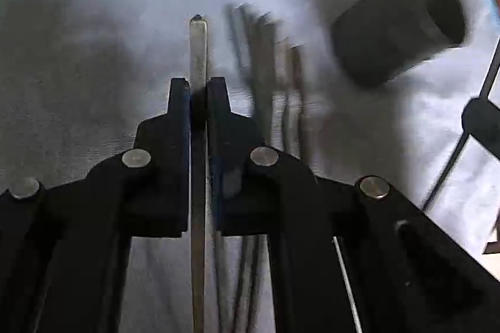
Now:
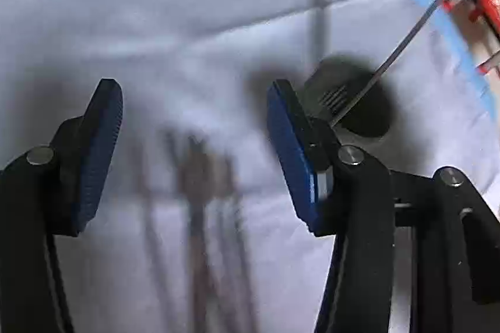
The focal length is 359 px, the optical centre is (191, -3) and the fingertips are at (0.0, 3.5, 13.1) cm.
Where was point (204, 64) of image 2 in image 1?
out of view
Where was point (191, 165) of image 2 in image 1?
[258, 51]
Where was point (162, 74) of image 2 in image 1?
out of view
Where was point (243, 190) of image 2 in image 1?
[309, 87]
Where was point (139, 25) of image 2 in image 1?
out of view
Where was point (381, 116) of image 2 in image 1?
[462, 23]
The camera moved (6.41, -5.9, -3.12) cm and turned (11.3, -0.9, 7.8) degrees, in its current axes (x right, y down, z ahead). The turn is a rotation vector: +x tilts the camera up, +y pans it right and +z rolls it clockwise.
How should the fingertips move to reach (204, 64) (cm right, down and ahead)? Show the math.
In image 1: out of view, so can't triangulate
Estimated depth ≈ 36.4 cm
Right of the camera = (x - centre x) × depth / focal length = (204 - 191) × 36.4 / 359 = 1.3 cm
Down from the camera = (y - centre y) × depth / focal length = (64 - (-3)) × 36.4 / 359 = 6.8 cm
From the fingertips = (right, down, depth) - fingertips = (1.3, 6.8, 36.4) - (0.0, 3.5, 13.1) = (1.3, 3.3, 23.3) cm
Between the fingers? no
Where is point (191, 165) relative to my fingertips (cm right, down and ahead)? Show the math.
In image 1: (258, 51)
Lens distortion: large, but it mostly cancels out here
Corrected for the turn = (258, 51) rotated by (-11.3, 0.9, -7.8) degrees = (279, 116)
Parallax in x = 279 - 191 = 88 px
Pixels from centre = 279 - 191 = 88 px
Depth = (focal length × move right - pixels from centre × move ahead) / parallax = (359 × 6.41 - 88 × (-3.12)) / 88 = (2301.19 - (-274.56)) / 88 = 2575.75 / 88 = 29.3 cm
Right of the camera ≈ 0.0 cm
Down from the camera ≈ 14.8 cm
From the fingertips = (right, down, depth) - fingertips = (0.0, 14.8, 29.3) - (0.0, 3.5, 13.1) = (0.0, 11.3, 16.2) cm
Between the fingers? no
